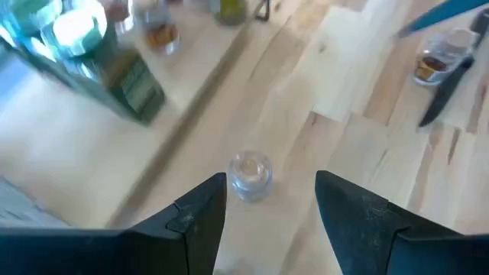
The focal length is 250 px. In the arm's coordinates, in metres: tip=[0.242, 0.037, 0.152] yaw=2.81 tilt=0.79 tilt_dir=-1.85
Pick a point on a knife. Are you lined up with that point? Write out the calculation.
Knife: at (445, 90)
Going straight down, the gripper lands at: (266, 225)
Error right in the picture: about 0.219 m
Error up in the picture: about 0.147 m
Picture right, in the arm's axes = (cos(yaw), sin(yaw)) = (cos(2.81), sin(2.81)) = (-0.946, 0.326)
Picture up, in the arm's axes = (-sin(yaw), cos(yaw)) = (-0.326, -0.946)
Move = error right * picture right + error up * picture up = 0.219 * (-0.946, 0.326) + 0.147 * (-0.326, -0.946) = (-0.255, -0.068) m
New position = tip + move = (0.242, 0.037) + (-0.255, -0.068) = (-0.013, -0.031) m
Distance to move = sqrt((-0.255)^2 + (-0.068)^2) = 0.264 m
Lined up (within 0.02 m)? 0.264 >= 0.02, so no
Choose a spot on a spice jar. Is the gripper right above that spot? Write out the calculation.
Spice jar: at (445, 50)
Going straight down, the gripper lands at: (266, 225)
Error right in the picture: about 0.193 m
Error up in the picture: about 0.164 m
Picture right, in the arm's axes = (cos(yaw), sin(yaw)) = (cos(2.81), sin(2.81)) = (-0.946, 0.326)
Picture up, in the arm's axes = (-sin(yaw), cos(yaw)) = (-0.326, -0.946)
Move = error right * picture right + error up * picture up = 0.193 * (-0.946, 0.326) + 0.164 * (-0.326, -0.946) = (-0.236, -0.092) m
New position = tip + move = (0.242, 0.037) + (-0.236, -0.092) = (0.006, -0.055) m
Distance to move = sqrt((-0.236)^2 + (-0.092)^2) = 0.253 m
Lined up (within 0.02 m)? 0.253 >= 0.02, so no
